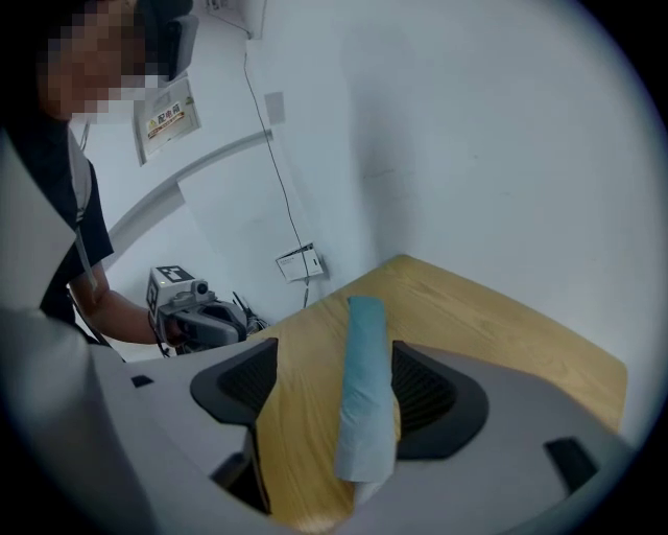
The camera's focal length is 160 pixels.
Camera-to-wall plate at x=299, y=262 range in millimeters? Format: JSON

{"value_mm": 1082}

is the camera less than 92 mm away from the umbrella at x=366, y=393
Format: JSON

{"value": false}

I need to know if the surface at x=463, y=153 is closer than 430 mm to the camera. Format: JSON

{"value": true}

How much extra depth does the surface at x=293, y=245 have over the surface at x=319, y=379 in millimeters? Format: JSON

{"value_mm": 847}

